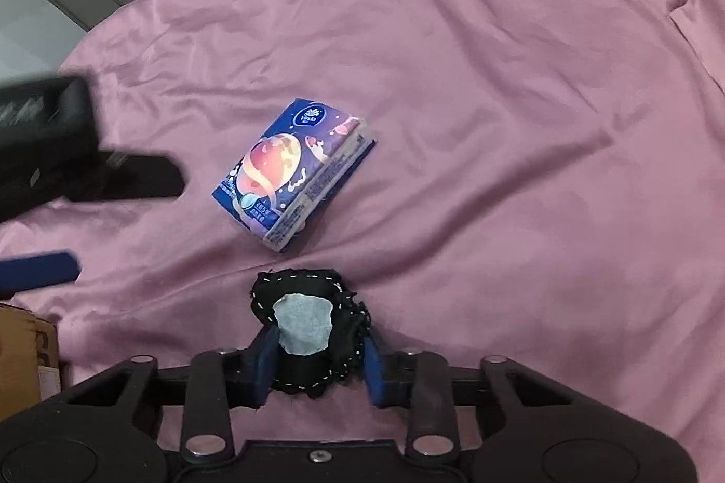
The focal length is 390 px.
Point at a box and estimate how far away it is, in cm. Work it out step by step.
Position in the image: (305, 156)
Edge pixels: (243, 224), (344, 113)
Apparent size = sqrt((344 - 243)^2 + (224 - 113)^2) = 150 px
True size ≈ 6.8 cm
Distance from the camera = focal length * true size / apparent size = 390 * 6.8 / 150 = 17.7 cm
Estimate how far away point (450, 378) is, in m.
0.08
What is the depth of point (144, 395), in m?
0.07
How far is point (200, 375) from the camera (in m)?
0.08
